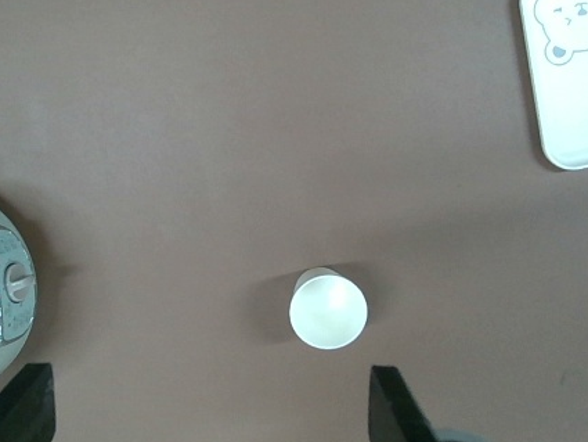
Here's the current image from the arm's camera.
more distant: the spot at (519, 401) or the spot at (79, 17) ... the spot at (519, 401)
the spot at (281, 93) depth (from camera) ... 0.60m
the spot at (190, 323) distance from lens ... 0.63m
